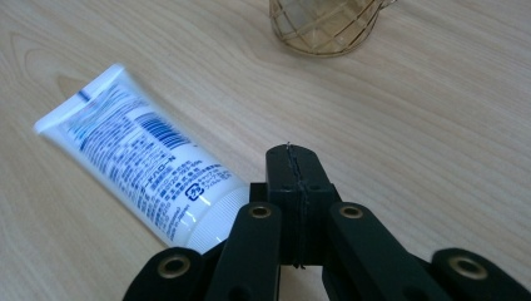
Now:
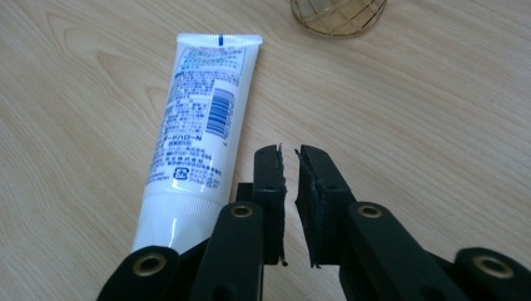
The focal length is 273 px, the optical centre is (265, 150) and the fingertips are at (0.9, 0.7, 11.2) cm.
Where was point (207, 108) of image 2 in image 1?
[148, 136]
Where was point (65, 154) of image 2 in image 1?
[8, 195]
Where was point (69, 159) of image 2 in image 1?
[11, 201]
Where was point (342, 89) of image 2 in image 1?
[325, 117]
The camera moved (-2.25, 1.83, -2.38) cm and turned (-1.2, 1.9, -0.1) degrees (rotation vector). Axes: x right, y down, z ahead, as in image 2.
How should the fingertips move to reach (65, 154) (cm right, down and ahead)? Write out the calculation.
In image 1: (8, 195)
Lens distortion: small
Without the rotation = (8, 195) rotated by (1.2, -1.9, 0.1) degrees = (-9, 190)
Disparity in x = -9 - 65 = -74 px
Pixels from centre = -9 - 265 = -274 px
Depth = (focal length * move right - pixels from centre * move ahead) / disparity = (273 * (-2.25) - (-274) * (-2.38)) / (-74) = (-614.25 - 652.12) / (-74) = -1266.37 / (-74) = 17.1 cm
Right of the camera = (x - centre x) * depth / focal length = (65 - 265) * 17.1 / 273 = -12.5 cm
Down from the camera = (y - centre y) * depth / focal length = (154 - 150) * 17.1 / 273 = 0.3 cm
From the fingertips = (right, down, depth) - fingertips = (-12.5, 0.3, 17.1) - (0.9, 0.7, 11.2) = (-13.4, -0.4, 5.9) cm
Between the fingers? no
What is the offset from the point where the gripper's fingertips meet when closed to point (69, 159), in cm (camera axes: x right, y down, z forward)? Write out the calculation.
In image 1: (11, 201)
Lens distortion: small
Without the rotation = (11, 201) rotated by (1.2, -1.9, 0.1) degrees = (-6, 196)
Disparity in x = -6 - 69 = -75 px
Pixels from centre = -6 - 265 = -271 px
Depth = (focal length * move right - pixels from centre * move ahead) / disparity = (273 * (-2.25) - (-271) * (-2.38)) / (-75) = (-614.25 - 644.98) / (-75) = -1259.23 / (-75) = 16.8 cm
Right of the camera = (x - centre x) * depth / focal length = (69 - 265) * 16.8 / 273 = -12.1 cm
Down from the camera = (y - centre y) * depth / focal length = (159 - 150) * 16.8 / 273 = 0.6 cm
From the fingertips = (right, down, depth) - fingertips = (-12.1, 0.6, 16.8) - (0.9, 0.7, 11.2) = (-13.0, -0.1, 5.6) cm
Between the fingers? no
